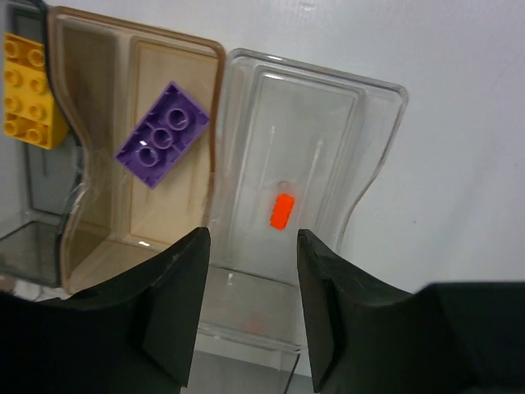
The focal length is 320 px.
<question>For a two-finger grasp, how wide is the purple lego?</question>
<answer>1.2in</answer>
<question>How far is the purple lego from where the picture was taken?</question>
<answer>7.7in</answer>
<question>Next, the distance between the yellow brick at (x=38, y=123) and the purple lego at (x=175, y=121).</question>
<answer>3.7in</answer>
